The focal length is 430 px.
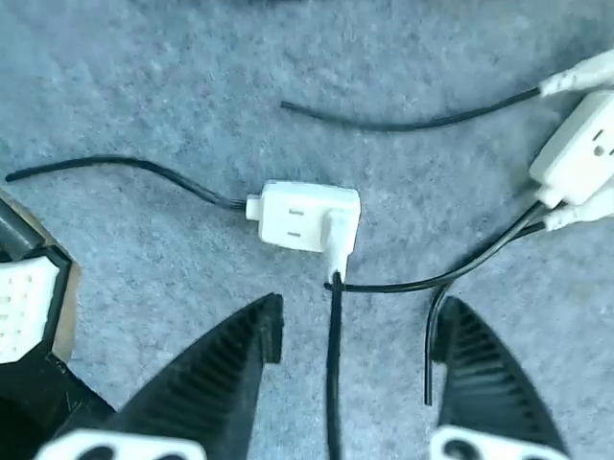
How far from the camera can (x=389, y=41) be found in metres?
0.206

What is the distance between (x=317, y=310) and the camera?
0.244 meters

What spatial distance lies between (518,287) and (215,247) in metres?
0.169

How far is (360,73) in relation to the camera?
0.688ft

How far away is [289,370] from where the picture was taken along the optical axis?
0.832 ft

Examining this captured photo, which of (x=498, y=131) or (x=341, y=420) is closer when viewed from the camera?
(x=498, y=131)

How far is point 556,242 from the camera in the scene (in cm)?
23.7

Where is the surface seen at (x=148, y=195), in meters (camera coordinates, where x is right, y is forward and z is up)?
(-0.088, 0.224, 0.018)

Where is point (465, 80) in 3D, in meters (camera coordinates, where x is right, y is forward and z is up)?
(0.072, 0.212, 0.073)

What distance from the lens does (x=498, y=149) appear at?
0.222m

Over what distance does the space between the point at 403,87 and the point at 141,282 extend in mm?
171

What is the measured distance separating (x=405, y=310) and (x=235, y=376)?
167 mm

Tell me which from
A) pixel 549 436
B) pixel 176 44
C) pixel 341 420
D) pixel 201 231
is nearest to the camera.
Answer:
pixel 549 436

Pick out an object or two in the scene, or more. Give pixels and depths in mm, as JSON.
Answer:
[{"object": "white plug", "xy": [341, 234], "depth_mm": 197}, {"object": "white outlet socket", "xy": [294, 216], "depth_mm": 208}]

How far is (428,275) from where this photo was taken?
0.241 m

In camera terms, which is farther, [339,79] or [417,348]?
[417,348]

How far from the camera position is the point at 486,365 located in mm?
95

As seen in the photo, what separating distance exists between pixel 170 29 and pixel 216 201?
8.4 centimetres
